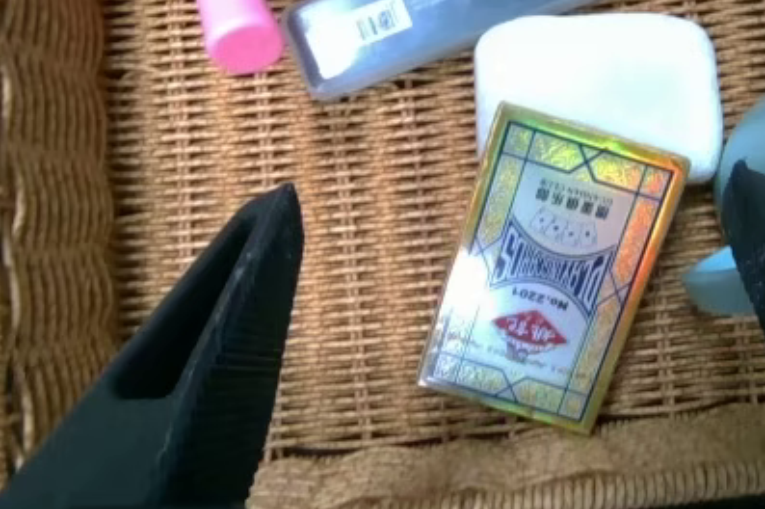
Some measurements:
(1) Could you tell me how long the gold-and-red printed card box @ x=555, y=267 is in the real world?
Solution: 100 millimetres or so.
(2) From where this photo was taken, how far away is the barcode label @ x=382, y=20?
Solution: The depth is 228 millimetres.
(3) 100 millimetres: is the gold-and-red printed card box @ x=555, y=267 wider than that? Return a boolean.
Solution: False
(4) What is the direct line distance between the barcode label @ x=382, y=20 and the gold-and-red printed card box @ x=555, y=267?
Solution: The distance is about 109 millimetres.
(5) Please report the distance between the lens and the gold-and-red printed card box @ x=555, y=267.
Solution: 211 millimetres, roughly.
